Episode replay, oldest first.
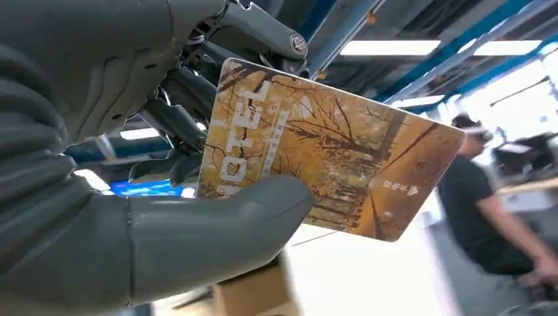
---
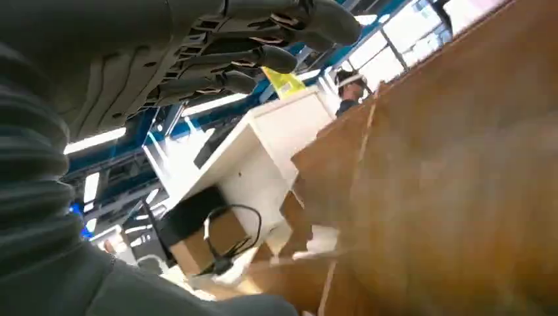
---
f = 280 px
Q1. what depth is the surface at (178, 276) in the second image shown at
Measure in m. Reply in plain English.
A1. The surface at (178, 276) in the second image shown sits about 0.463 m away.

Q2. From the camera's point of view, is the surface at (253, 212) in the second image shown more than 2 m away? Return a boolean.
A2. false

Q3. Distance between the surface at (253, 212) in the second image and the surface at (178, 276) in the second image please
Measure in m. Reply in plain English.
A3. Close to 0.477 m.

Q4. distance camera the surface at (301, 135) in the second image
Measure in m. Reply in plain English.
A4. The camera is 0.541 m from the surface at (301, 135) in the second image.

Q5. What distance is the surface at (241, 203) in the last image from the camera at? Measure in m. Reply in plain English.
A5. Close to 0.950 m.

